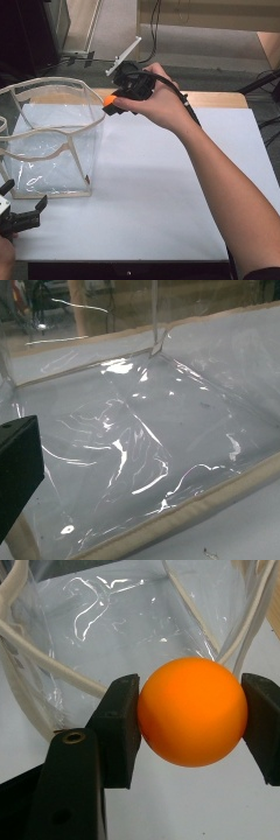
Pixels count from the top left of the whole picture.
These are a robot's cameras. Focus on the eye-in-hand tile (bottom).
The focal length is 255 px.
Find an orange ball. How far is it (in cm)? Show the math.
Pixel: (193, 712)
Edges: (138, 718), (246, 700)
Apparent size = √((246 - 138)² + (718 - 700)²) = 109 px
Real size ≈ 4.2 cm
Depth = focal length · real size / apparent size = 255 · 4.2 / 109 = 9.8 cm
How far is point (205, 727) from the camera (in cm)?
8.9
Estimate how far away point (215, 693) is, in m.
0.094
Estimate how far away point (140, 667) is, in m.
0.348
